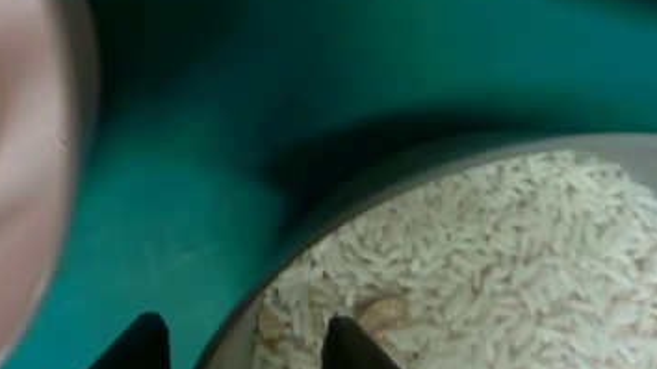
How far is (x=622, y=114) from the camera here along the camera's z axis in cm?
13.1

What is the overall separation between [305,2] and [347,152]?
0.03m

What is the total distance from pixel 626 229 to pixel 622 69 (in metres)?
0.03

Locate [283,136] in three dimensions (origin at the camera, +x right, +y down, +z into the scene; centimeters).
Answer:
(-1.0, -1.0, 12.7)

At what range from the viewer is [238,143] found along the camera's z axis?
127 mm

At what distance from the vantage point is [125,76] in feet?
0.40

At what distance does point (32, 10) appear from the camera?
113mm

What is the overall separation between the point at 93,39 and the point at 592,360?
0.12 m

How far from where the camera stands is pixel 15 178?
0.397 feet

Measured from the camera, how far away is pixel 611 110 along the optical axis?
130 mm

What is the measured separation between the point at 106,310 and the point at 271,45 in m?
0.07

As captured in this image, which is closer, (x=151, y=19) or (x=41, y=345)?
(x=151, y=19)

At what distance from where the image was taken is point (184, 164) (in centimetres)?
12.8

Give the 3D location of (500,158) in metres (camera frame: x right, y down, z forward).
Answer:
(0.033, -0.005, 0.123)

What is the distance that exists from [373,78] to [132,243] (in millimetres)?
64

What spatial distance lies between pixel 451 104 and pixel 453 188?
0.68 inches

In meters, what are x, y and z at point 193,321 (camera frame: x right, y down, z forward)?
(-0.031, 0.032, 0.140)

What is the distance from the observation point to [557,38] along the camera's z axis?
0.409 ft

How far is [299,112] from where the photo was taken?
126 millimetres
